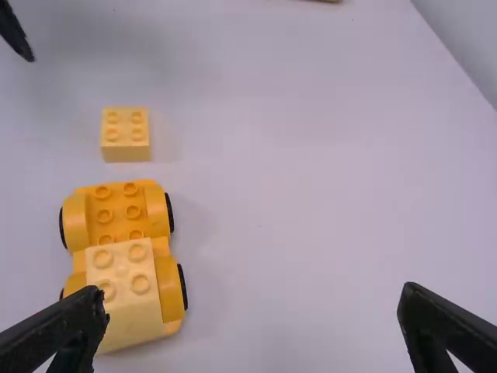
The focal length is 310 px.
[request] In the camera image, with column numbers increasing rightward, does the pale yellow block at (x=121, y=268) have a smaller or larger column number than the gripper?
1) larger
2) smaller
[reply] 2)
[request] Which thirds line would the studded yellow block at (x=125, y=136) have to cross the centre of the frame to reach: right or left?
1) left
2) right
[reply] 2)
